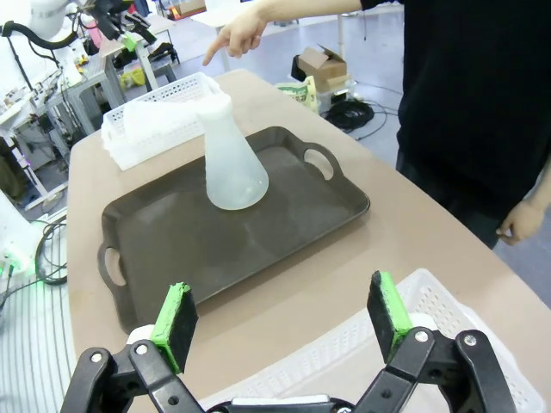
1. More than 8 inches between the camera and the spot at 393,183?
Yes
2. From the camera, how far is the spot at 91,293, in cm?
Roughly 43.0 centimeters
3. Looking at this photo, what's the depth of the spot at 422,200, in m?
Roughly 0.458 meters
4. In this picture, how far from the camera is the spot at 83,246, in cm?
Roughly 50.4 centimeters
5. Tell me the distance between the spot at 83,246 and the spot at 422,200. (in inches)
Roughly 23.6 inches
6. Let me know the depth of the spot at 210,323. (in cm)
Roughly 37.6 centimeters
